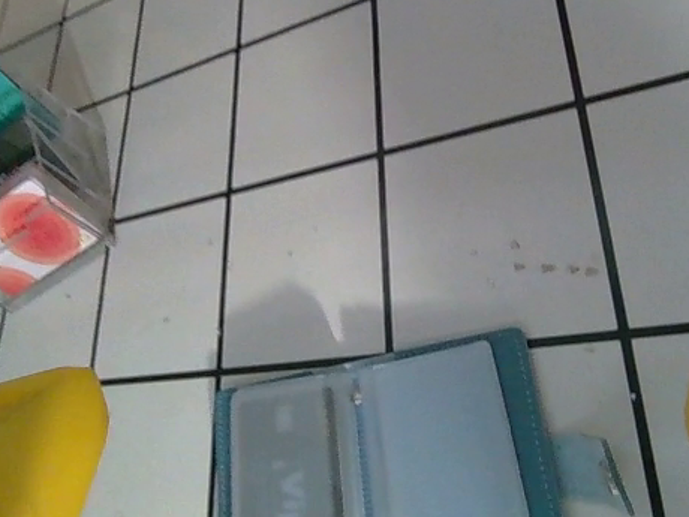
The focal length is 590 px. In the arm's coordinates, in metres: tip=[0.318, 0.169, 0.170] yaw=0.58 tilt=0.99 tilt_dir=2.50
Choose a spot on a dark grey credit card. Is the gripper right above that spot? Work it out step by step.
Dark grey credit card: pixel (286, 490)
Going straight down, the gripper lands at: (590, 426)
Offset right in the image ≈ -0.130 m
Offset up in the image ≈ -0.022 m
Image right, in the arm's axes = (cos(yaw), sin(yaw)) = (cos(0.58), sin(0.58)) = (0.836, 0.548)
Image up, in the arm's axes = (-sin(yaw), cos(yaw)) = (-0.548, 0.836)
Move = offset right · image right + offset up · image up = -0.130 · (0.836, 0.548) + (-0.022) · (-0.548, 0.836) = (-0.097, -0.090) m
New position = tip + move = (0.318, 0.169) + (-0.097, -0.090) = (0.221, 0.079) m
Distance to move = √((-0.097)² + (-0.090)²) = 0.132 m
Lined up (within 0.02 m)? 0.132 ≥ 0.02, so no
